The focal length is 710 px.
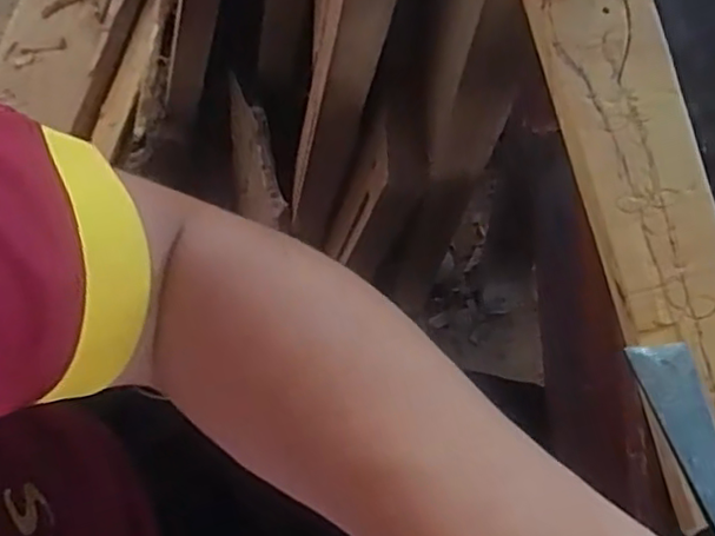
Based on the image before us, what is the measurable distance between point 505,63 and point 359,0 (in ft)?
0.397

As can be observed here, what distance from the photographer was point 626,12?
0.961 feet

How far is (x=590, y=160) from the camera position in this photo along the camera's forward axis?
275 millimetres

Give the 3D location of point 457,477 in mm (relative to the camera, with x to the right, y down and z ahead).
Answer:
(24, 49, 161)

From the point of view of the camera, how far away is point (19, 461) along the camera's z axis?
0.296 metres

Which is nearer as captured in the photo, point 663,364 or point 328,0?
point 663,364

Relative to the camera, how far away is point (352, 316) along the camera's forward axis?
0.219 meters

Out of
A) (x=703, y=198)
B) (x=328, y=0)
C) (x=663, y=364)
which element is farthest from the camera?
(x=328, y=0)

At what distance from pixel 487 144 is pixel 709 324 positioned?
0.283 metres

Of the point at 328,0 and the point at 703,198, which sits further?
the point at 328,0

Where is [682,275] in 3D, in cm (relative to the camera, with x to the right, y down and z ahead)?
(12.3, 0.2, 25.3)

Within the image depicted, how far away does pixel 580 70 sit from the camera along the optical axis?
286mm

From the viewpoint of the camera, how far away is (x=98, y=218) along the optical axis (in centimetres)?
23.3

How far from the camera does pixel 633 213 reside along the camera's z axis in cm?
26.4

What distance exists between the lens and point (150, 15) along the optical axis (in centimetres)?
113.9

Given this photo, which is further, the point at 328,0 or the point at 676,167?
the point at 328,0

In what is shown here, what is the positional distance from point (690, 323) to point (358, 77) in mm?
351

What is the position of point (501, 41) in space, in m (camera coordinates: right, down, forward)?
(0.081, -0.124, 0.391)

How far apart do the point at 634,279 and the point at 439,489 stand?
0.447 feet

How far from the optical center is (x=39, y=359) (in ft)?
0.702

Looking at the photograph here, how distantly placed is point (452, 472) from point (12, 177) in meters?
0.146

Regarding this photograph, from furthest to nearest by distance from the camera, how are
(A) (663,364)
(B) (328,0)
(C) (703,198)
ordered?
(B) (328,0), (C) (703,198), (A) (663,364)

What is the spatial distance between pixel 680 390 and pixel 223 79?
839 mm
